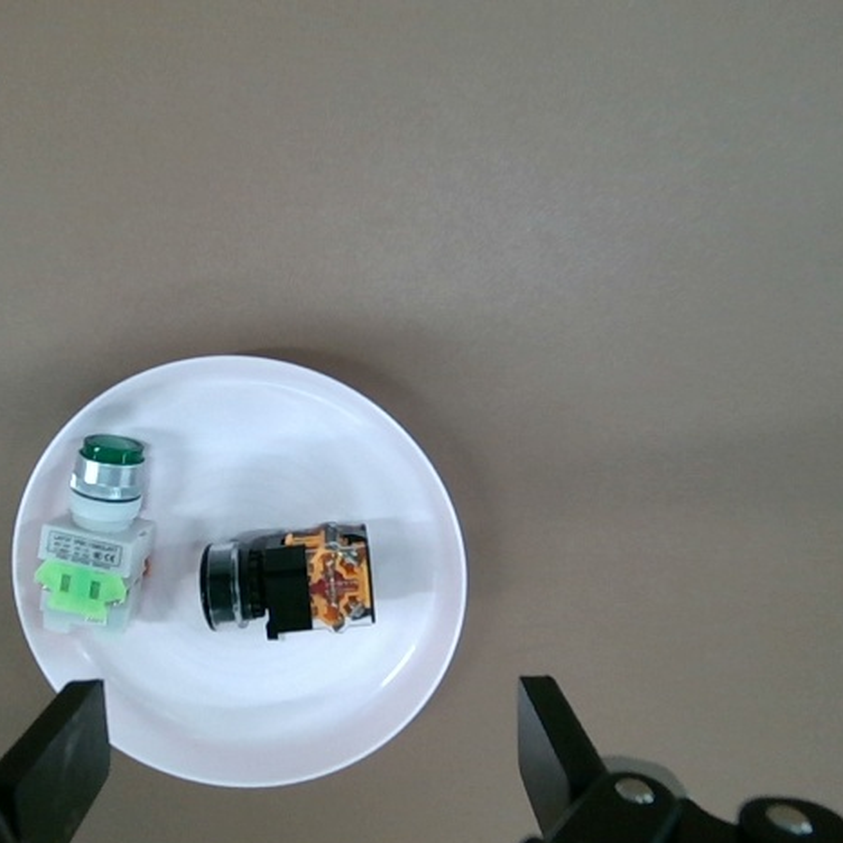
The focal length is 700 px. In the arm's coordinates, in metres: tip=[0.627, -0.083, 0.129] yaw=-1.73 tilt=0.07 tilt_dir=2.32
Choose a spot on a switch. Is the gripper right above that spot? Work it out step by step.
Switch: at (296, 587)
Going straight down, the gripper lands at: (339, 536)
Gap right in the picture ~ -0.016 m
Gap up in the picture ~ -0.018 m
Picture right, in the arm's axes = (cos(yaw), sin(yaw)) = (cos(-1.73), sin(-1.73)) = (-0.159, -0.987)
Picture up, in the arm's axes = (-sin(yaw), cos(yaw)) = (0.987, -0.159)
Move = gap right * picture right + gap up * picture up = -0.016 * (-0.159, -0.987) + (-0.018) * (0.987, -0.159) = (-0.015, 0.019) m
Target = tip + move = (0.627, -0.083) + (-0.015, 0.019) = (0.612, -0.064) m
Length of the move = sqrt((-0.015)**2 + 0.019**2) = 0.024 m
Lined up (within 0.02 m)? 0.024 >= 0.02, so no
